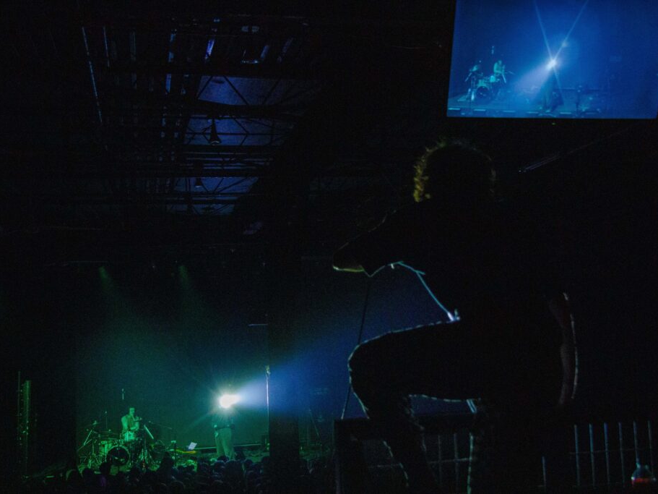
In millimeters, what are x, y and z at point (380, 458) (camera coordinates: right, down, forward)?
(876, 3614, 10698)

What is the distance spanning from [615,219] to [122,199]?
8.01 m

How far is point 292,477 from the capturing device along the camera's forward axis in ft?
31.4

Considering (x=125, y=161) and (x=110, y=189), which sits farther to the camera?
(x=110, y=189)

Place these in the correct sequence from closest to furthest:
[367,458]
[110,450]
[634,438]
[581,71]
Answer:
[634,438]
[581,71]
[367,458]
[110,450]

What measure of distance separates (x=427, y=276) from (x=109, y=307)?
51.1ft

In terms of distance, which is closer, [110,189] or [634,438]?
[634,438]

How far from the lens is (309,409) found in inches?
603

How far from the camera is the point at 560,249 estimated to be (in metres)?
10.2

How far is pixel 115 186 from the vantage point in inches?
399

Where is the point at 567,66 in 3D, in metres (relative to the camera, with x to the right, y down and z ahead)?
(1.35, -1.02, 3.54)

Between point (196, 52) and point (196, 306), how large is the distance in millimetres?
11777

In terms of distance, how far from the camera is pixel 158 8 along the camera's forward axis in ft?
14.5

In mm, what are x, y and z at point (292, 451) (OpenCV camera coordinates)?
(-567, 3149, 9660)

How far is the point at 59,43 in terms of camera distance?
562 cm

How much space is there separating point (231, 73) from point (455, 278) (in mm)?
4116

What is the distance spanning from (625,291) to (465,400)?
879 cm

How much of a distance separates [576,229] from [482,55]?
7.50m

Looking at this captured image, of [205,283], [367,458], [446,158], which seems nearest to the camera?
[446,158]

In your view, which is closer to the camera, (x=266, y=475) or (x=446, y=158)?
(x=446, y=158)

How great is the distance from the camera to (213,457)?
50.4 ft

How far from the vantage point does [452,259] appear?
1912 millimetres

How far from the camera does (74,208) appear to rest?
1187 centimetres
